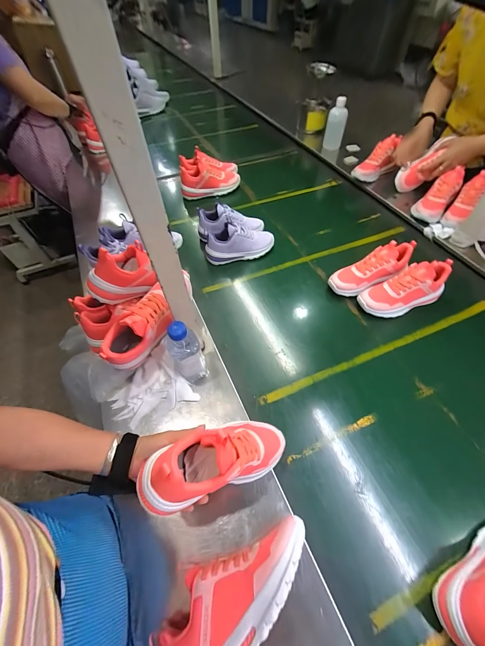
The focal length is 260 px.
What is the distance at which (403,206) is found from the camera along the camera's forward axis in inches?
35.94

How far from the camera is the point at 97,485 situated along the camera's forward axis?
37.8 centimetres

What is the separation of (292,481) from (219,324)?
0.373 m

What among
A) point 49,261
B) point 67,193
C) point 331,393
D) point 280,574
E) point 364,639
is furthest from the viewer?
point 49,261

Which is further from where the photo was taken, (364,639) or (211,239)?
(211,239)

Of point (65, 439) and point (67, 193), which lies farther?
point (67, 193)

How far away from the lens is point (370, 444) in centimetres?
51.0

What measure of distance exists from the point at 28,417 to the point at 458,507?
677mm

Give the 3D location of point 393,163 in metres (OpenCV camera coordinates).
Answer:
(0.561, -0.592, 0.976)

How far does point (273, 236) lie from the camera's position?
80.7cm

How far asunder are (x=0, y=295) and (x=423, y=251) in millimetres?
2234

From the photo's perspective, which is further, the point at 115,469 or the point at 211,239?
the point at 211,239

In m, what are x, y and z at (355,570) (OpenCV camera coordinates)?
(0.173, 0.379, 0.401)

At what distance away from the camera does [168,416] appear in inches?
20.61

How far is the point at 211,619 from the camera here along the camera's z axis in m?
0.314

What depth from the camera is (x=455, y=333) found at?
2.104 feet

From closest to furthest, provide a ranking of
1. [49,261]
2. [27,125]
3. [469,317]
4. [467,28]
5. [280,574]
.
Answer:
[280,574] → [469,317] → [467,28] → [27,125] → [49,261]

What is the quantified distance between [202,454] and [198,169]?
0.920m

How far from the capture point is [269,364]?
2.006 feet

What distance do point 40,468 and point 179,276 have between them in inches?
12.15

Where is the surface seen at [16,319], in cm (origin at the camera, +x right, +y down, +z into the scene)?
(-138.8, -2.4, 160.8)

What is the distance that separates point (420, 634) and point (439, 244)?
88.0 centimetres

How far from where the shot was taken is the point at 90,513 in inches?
14.85
